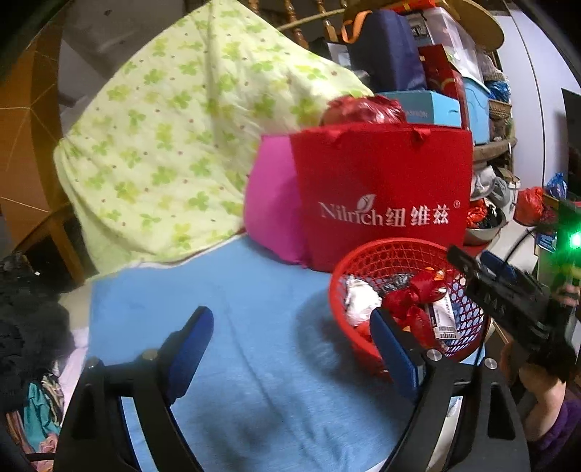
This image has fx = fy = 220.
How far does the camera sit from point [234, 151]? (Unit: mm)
About 855 millimeters.

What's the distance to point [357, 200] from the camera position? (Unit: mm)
About 363 millimeters.

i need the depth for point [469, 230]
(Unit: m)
About 0.960 meters.

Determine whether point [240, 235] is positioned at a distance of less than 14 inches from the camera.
No.

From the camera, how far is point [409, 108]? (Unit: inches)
About 19.2 inches.

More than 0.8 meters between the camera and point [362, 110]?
No.

